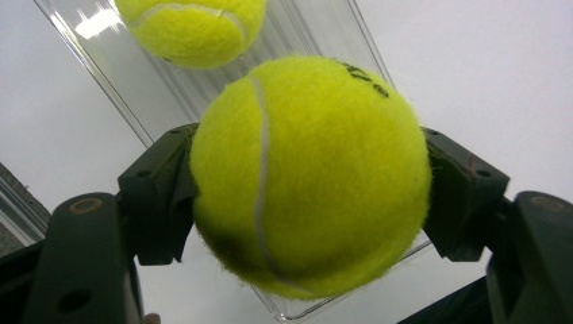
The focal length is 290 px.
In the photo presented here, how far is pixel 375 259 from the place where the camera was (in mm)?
73

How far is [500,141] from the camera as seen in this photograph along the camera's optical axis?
0.213m

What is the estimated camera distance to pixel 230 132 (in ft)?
0.234

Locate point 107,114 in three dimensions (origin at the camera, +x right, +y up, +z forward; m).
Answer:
(-0.111, 0.030, 0.181)

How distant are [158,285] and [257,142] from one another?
0.198 meters

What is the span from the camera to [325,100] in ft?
0.218

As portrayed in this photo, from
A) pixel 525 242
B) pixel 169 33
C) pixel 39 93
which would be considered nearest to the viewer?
pixel 525 242

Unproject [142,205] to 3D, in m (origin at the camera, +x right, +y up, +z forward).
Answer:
(-0.036, -0.011, 0.073)

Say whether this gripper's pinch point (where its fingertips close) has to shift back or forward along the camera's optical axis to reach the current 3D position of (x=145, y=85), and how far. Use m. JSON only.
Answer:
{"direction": "forward", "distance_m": 0.071}

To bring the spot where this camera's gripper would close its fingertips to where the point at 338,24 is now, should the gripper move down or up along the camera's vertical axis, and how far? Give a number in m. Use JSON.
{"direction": "up", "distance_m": 0.080}

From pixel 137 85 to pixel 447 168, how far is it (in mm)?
174

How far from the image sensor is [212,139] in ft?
0.245

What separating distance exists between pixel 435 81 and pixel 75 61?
0.227 metres

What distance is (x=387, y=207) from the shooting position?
0.229 feet

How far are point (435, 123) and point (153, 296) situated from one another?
242 mm

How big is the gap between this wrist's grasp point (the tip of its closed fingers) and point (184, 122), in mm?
107

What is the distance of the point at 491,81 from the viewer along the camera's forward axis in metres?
0.201

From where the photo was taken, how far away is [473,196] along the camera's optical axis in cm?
7.3

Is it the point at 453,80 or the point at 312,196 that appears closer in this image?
the point at 312,196

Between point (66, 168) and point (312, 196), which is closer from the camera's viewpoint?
point (312, 196)

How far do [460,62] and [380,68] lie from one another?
0.055m

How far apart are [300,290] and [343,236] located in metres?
0.019

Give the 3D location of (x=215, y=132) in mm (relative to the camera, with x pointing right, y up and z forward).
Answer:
(-18, 7, 75)

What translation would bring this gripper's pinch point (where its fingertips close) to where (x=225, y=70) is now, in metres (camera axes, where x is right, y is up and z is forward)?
(-0.043, 0.052, 0.073)

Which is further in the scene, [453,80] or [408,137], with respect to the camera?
[453,80]

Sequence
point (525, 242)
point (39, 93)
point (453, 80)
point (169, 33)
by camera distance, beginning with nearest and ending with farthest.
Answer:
point (525, 242) → point (169, 33) → point (39, 93) → point (453, 80)

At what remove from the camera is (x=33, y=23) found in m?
0.164
